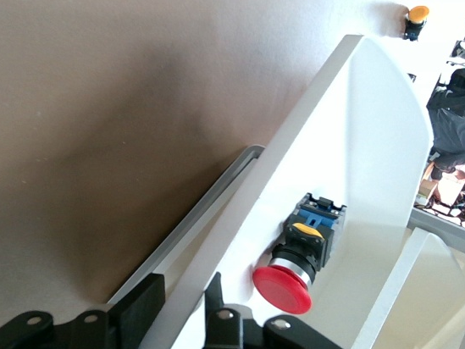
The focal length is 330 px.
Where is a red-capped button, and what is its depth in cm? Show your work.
Location: (279, 285)
Edge pixels: (261, 267), (305, 311)
Apparent size = sqrt((305 - 261)**2 + (311 - 267)**2) = 62 px
Actual size ~ 3.6 cm
Distance from the camera = focal length * actual size / apparent size = 330 * 3.6 / 62 = 19.2 cm
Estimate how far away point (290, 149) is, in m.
0.165
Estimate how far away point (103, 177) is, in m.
0.287
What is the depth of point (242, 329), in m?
0.111
